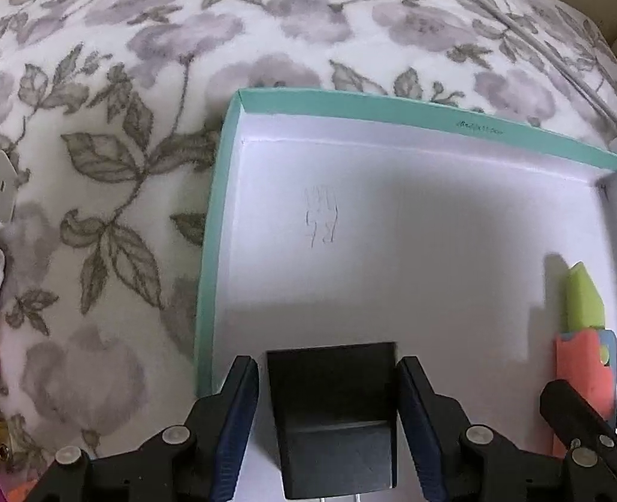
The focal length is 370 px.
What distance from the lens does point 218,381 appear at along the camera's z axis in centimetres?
13.0

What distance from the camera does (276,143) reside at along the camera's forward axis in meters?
0.164

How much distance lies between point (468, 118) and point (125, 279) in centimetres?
16.8

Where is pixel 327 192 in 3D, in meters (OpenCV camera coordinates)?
(0.008, -0.025, 0.158)

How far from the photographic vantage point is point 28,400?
0.396ft

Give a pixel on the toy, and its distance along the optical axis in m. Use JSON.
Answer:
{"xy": [586, 340], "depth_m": 0.124}

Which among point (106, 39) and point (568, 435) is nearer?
point (568, 435)

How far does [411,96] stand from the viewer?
0.609 feet

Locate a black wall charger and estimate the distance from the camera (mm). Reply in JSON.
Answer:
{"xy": [334, 418], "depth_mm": 102}

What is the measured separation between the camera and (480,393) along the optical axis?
135 millimetres

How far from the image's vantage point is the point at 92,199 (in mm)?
153

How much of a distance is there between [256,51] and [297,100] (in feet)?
0.229

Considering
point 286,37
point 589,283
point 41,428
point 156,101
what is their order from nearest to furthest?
point 41,428, point 589,283, point 156,101, point 286,37

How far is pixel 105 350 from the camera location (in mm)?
133

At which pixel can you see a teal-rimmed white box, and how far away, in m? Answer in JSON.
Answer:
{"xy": [217, 250], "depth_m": 0.124}

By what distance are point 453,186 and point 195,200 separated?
11.9cm

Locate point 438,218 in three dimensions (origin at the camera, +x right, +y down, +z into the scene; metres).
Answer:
(0.058, -0.015, 0.159)

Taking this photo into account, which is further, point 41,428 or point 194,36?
point 194,36

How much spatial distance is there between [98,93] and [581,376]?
0.931ft

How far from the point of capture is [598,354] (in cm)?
12.1
